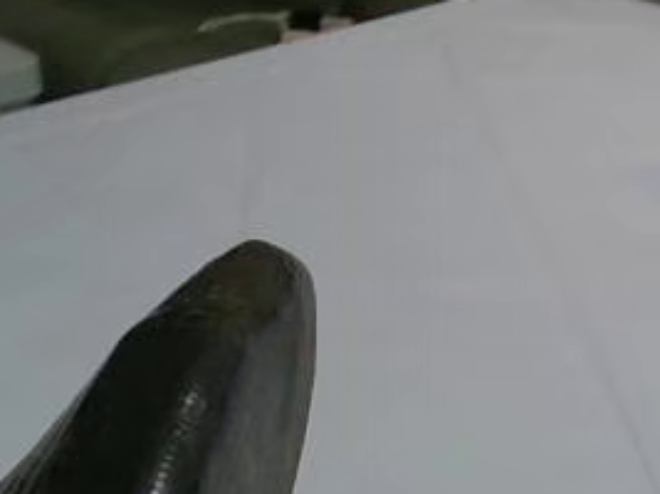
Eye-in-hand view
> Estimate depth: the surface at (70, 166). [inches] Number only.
14.9
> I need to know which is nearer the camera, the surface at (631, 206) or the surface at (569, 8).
surface at (631, 206)
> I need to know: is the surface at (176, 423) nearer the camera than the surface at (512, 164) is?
Yes.
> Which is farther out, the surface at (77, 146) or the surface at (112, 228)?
surface at (77, 146)
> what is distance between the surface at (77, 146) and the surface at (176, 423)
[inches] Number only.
13.5
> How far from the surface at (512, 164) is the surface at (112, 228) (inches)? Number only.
6.7
